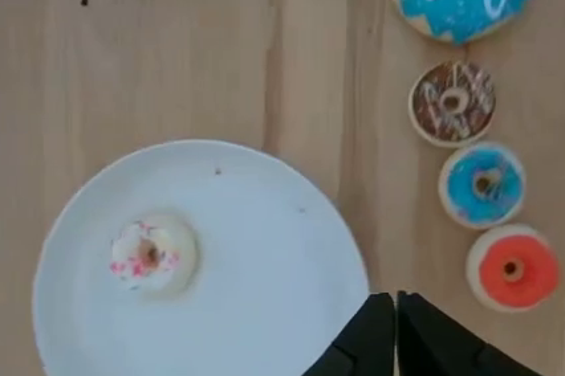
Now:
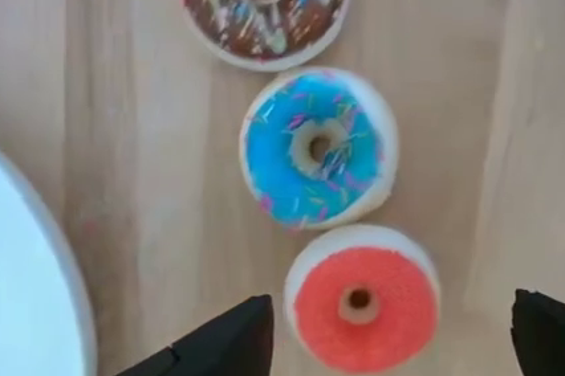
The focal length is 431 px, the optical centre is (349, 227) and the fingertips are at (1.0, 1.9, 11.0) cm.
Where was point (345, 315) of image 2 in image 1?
[504, 276]
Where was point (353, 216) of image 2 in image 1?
[506, 220]
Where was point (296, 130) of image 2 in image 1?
[474, 176]
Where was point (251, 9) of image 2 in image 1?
[451, 118]
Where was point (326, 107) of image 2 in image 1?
[489, 164]
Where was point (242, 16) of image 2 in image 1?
[447, 122]
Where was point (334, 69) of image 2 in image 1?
[492, 142]
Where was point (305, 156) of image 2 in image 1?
[476, 188]
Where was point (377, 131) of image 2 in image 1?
[518, 174]
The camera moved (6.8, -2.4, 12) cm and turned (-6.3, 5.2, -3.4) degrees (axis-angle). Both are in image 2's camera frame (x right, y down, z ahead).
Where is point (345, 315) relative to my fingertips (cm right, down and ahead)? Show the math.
Same point in image 1: (504, 276)
Lens distortion: small
Corrected for the turn = (504, 276) rotated by (6.3, -5.2, 3.4) degrees = (458, 235)
Parallax in x = 458 - 345 = 113 px
Pixels from centre = 458 - 349 = 109 px
Depth = (focal length × move right - pixels from centre × move ahead) / parallax = (431 × 6.8 - 109 × 12) / 113 = (2930.8 - 1308) / 113 = 1622.8 / 113 = 14.4 cm
Right of the camera = (x - centre x) × depth / focal length = (345 - 349) × 14.4 / 431 = -0.1 cm
Down from the camera = (y - centre y) × depth / focal length = (315 - 227) × 14.4 / 431 = 2.9 cm
Offset = (right, down, depth) - fingertips = (-0.1, 2.9, 14.4) - (1.0, 1.9, 11.0) = (-1.1, 1.0, 3.4) cm
Would the fingertips close on that exact spot? no
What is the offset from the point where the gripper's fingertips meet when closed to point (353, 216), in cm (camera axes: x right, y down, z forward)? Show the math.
Same point in image 1: (506, 220)
Lens distortion: small
Corrected for the turn = (506, 220) rotated by (6.3, -5.2, 3.4) degrees = (465, 181)
Parallax in x = 465 - 353 = 112 px
Pixels from centre = 465 - 349 = 116 px
Depth = (focal length × move right - pixels from centre × move ahead) / parallax = (431 × 6.8 - 116 × 12) / 112 = (2930.8 - 1392) / 112 = 1538.8 / 112 = 13.7 cm
Right of the camera = (x - centre x) × depth / focal length = (353 - 349) × 13.7 / 431 = 0.1 cm
Down from the camera = (y - centre y) × depth / focal length = (216 - 227) × 13.7 / 431 = -0.3 cm
Offset = (right, down, depth) - fingertips = (0.1, -0.3, 13.7) - (1.0, 1.9, 11.0) = (-0.9, -2.2, 2.7) cm
Would the fingertips close on that exact spot? no
